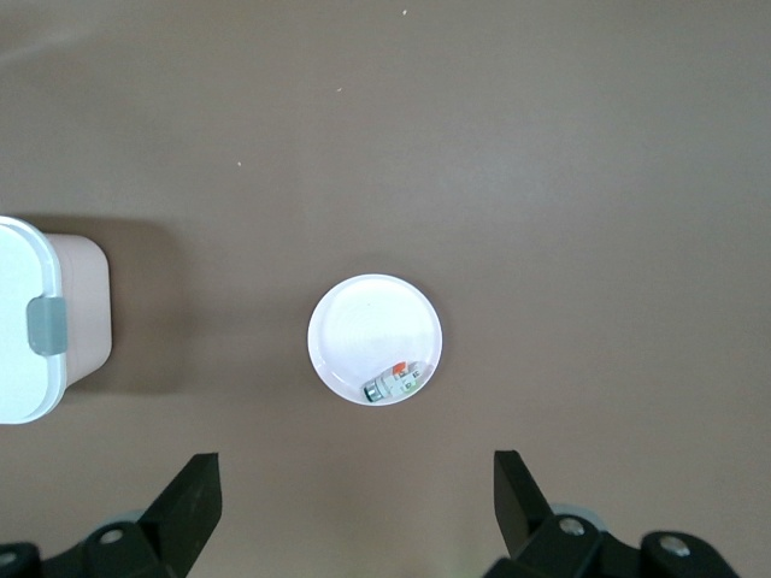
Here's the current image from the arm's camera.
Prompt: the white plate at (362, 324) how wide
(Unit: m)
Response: 0.186 metres

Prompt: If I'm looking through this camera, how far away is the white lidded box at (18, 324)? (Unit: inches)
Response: 20.3 inches

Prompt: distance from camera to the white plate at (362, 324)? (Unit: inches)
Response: 25.6 inches

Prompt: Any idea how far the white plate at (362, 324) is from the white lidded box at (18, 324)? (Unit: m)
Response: 0.399 metres

